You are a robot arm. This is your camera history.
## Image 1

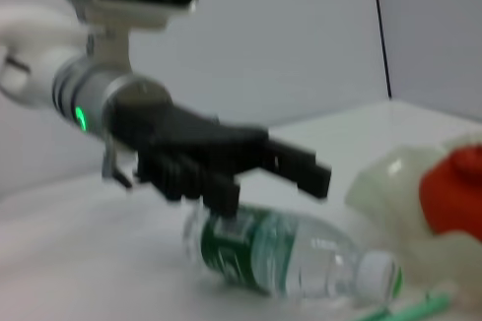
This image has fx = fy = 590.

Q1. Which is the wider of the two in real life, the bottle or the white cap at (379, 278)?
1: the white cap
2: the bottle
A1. 2

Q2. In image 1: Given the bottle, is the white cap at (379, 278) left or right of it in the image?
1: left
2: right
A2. 2

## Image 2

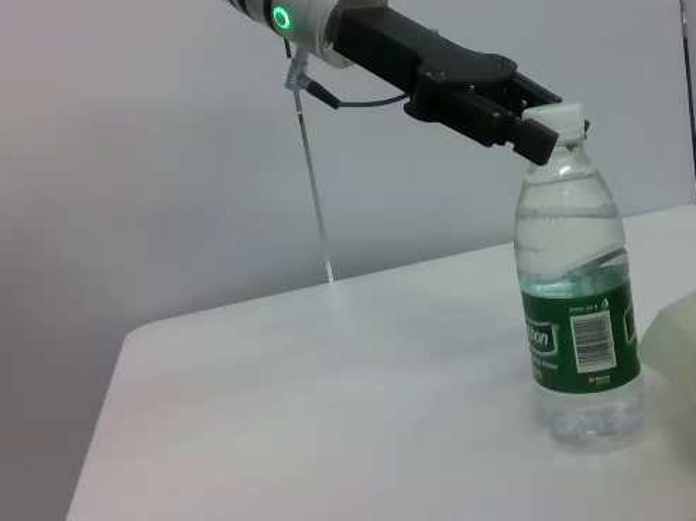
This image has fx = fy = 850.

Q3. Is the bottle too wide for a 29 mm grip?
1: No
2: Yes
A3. 2

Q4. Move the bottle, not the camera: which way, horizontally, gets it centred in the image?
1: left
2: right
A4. 1

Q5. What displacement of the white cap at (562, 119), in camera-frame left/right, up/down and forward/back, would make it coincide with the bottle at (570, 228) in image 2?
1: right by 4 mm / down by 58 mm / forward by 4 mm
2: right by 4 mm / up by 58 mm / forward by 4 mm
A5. 1

